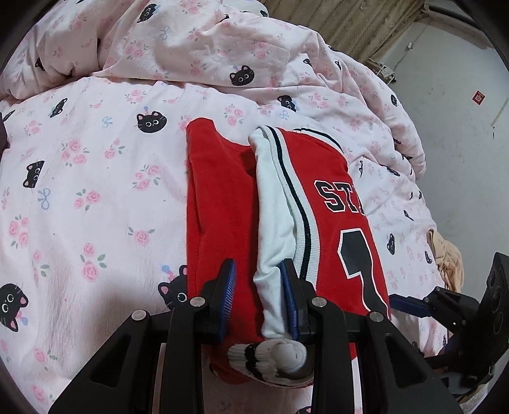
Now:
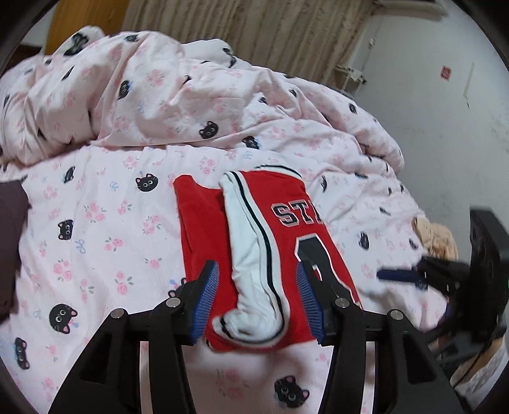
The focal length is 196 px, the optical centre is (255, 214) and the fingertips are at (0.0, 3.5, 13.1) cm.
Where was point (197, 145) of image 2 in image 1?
[224, 91]
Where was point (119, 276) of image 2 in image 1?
[87, 251]
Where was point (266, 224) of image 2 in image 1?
[307, 203]
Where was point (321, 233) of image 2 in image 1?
[364, 228]
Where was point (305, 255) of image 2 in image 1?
[348, 254]
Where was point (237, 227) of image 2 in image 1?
[270, 199]
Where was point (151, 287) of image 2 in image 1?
[133, 274]
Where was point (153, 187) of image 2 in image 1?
[158, 128]
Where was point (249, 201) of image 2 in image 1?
[288, 168]
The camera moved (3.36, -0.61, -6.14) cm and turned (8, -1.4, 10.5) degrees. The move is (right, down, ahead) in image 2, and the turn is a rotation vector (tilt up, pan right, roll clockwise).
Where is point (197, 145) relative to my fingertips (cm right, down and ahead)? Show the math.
Same point in image 1: (224, 91)
Lens distortion: too large to triangulate
Depth by eye: about 30.1 cm
Right of the camera: about -9.6 cm
Down from the camera: about -11.6 cm
From the fingertips = (right, down, depth) - fingertips = (-9.6, -11.6, 30.1) - (0.0, 3.5, 13.1) = (-9.6, -15.1, 17.0) cm
Between the fingers? no
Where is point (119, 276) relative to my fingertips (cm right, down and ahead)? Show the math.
Same point in image 1: (87, 251)
Lens distortion: large, but it mostly cancels out here
Without the rotation = (87, 251) rotated by (-8, 1.4, -10.5) degrees = (100, 310)
Disparity in y = 310 - 276 = 34 px
Pixels from centre = 310 - 214 = 96 px
Depth = (focal length * move down - pixels from centre * move ahead) / disparity = (196 * (-0.61) - 96 * (-6.14)) / 34 = (-119.56 - (-589.44)) / 34 = 469.88 / 34 = 13.8 cm
Right of the camera: about -12.2 cm
Down from the camera: about 5.5 cm
From the fingertips = (right, down, depth) - fingertips = (-12.2, 5.5, 13.8) - (0.0, 3.5, 13.1) = (-12.2, 2.0, 0.7) cm
Between the fingers? no
